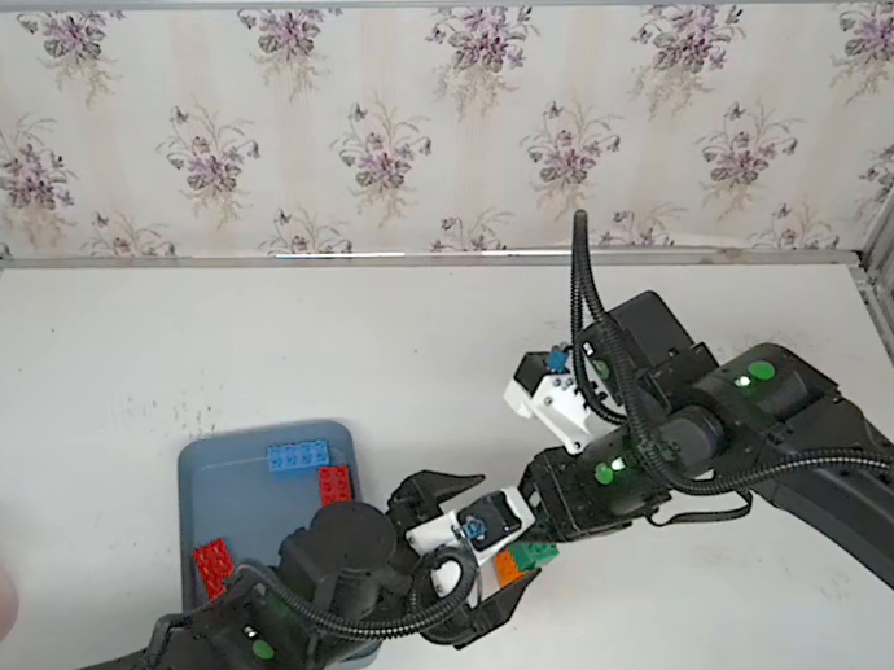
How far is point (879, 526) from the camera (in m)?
0.50
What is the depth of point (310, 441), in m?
1.03
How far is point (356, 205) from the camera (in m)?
1.22
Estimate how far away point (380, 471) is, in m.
1.02
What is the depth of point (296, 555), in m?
0.59
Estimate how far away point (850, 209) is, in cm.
124.0
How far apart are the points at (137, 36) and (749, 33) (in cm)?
68.3
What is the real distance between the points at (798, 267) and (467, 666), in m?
0.71
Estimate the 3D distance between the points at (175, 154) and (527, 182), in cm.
44.3
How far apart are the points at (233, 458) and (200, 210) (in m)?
0.37
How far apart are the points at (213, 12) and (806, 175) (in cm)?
75.2
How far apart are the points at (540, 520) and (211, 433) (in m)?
0.44
